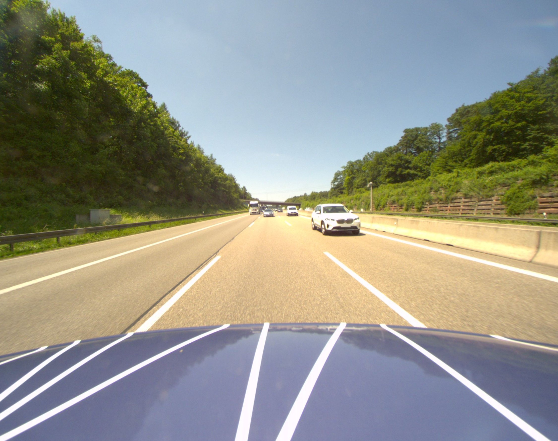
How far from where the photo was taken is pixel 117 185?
25.4m

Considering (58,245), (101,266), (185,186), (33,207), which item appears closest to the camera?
(101,266)

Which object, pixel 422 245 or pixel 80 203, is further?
pixel 80 203

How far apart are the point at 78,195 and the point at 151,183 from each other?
14398mm

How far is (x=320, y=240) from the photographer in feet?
36.9

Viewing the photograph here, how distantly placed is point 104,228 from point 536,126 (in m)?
69.8

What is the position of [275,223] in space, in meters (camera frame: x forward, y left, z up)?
(23.34, 0.49, -0.27)

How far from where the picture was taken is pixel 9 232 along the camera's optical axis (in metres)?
10.2

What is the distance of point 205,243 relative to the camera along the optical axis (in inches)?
429

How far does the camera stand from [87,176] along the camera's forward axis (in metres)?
20.5

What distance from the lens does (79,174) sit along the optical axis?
1887 centimetres

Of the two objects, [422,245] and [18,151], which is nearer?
[422,245]

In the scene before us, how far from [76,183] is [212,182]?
54.2m

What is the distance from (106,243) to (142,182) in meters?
22.2

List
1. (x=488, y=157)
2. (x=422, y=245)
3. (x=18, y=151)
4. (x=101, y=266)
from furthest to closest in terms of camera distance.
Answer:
(x=488, y=157), (x=18, y=151), (x=422, y=245), (x=101, y=266)

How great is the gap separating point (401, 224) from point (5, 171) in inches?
1023

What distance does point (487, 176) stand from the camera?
108ft

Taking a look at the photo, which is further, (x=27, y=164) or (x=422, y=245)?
(x=27, y=164)

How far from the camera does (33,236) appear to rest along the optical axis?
10913mm

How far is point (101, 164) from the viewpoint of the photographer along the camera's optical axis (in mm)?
22559

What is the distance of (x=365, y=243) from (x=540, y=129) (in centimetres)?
6071

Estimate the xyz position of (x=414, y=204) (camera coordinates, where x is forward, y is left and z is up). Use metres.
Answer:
(47.82, -27.32, 3.43)

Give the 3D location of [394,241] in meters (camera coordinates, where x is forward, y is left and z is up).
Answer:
(10.57, -5.13, -0.91)
